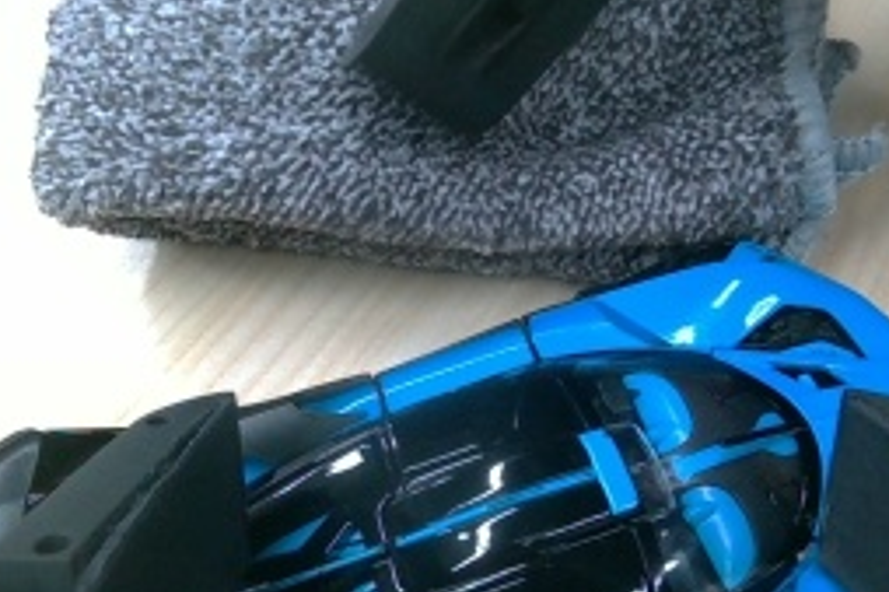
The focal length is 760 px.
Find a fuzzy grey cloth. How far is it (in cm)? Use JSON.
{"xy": [222, 141], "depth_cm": 12.6}
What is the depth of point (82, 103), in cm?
13.1
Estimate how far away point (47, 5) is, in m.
0.200
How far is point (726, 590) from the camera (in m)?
0.097
